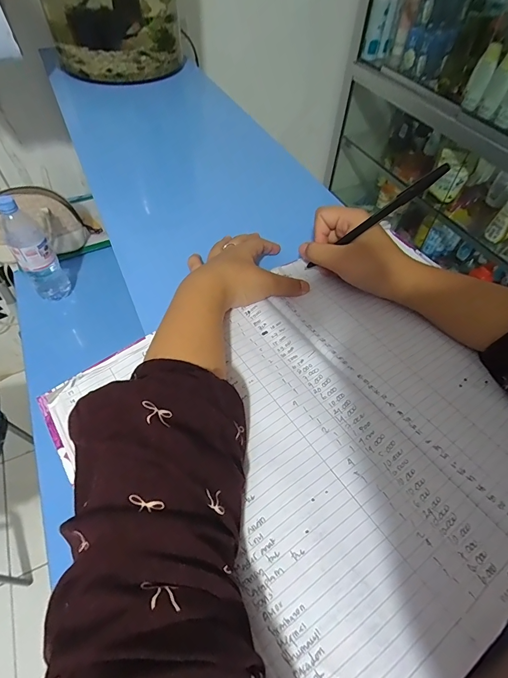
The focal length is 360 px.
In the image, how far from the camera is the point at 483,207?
4.012 ft

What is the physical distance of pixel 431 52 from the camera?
1120mm

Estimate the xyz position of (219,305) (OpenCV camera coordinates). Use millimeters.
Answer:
(-27, -27, 284)

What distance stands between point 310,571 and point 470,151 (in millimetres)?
1159

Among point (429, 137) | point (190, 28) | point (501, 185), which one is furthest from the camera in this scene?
point (429, 137)

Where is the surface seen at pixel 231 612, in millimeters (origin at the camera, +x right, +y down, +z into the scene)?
(-11, 136, 179)

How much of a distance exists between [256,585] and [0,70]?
121.9cm

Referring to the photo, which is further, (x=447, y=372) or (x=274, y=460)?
(x=447, y=372)

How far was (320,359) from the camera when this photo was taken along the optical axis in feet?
0.98

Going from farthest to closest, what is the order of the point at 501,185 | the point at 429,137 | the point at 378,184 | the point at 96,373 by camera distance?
the point at 378,184 → the point at 429,137 → the point at 501,185 → the point at 96,373

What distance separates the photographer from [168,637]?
0.487ft

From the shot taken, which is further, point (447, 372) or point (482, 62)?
point (482, 62)

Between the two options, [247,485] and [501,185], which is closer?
[247,485]

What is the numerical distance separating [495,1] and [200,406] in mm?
1710

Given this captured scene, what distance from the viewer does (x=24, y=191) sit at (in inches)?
31.99

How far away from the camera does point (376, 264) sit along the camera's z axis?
1.066 ft

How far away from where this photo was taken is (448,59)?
1129 millimetres

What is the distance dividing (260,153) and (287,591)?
618mm

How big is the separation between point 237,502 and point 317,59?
1.55 meters

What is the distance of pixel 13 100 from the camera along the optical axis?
929 mm

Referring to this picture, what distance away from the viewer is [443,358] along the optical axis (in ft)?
1.06

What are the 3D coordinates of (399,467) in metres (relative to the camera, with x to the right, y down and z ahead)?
(0.100, 0.088, 0.246)

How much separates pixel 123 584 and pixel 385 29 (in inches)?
63.91
